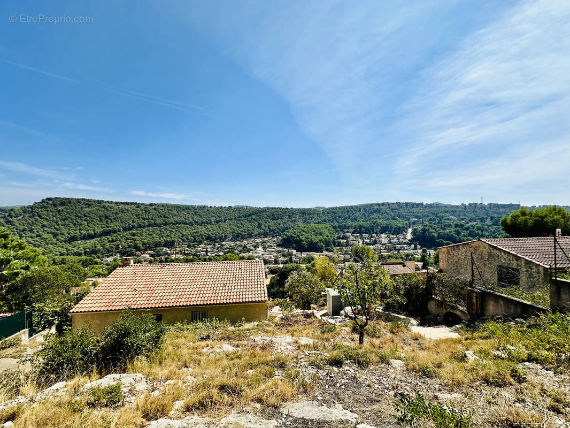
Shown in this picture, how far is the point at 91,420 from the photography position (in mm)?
3709

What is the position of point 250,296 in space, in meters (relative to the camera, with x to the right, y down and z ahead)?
(-2.18, 5.23, 14.59)

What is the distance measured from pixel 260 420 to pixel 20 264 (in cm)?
2833

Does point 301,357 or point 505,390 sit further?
point 301,357

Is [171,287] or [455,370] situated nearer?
[455,370]

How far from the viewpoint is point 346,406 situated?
446cm

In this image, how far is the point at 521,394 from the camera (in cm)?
432

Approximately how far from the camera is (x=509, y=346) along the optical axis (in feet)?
21.9

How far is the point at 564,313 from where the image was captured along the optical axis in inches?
314

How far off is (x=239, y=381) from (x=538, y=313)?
11143 millimetres

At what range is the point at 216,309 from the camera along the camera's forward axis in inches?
561

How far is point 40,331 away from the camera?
51.0ft

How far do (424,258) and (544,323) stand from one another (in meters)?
78.2

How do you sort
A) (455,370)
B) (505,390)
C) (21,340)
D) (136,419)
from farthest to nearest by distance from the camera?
(21,340) > (455,370) > (505,390) > (136,419)

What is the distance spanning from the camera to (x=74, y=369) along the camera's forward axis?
5898mm

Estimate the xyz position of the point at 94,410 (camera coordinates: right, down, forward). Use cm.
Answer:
(-343, 353, 415)

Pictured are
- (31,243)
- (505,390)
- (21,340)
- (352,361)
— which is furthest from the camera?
(31,243)

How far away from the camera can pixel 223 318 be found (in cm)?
1427

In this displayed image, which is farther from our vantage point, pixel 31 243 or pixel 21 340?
pixel 31 243

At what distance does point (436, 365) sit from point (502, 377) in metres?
1.56

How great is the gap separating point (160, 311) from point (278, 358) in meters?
10.2

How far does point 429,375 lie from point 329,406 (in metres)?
2.95

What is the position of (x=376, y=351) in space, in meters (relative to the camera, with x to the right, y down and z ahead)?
(2.89, 4.32, 7.27)
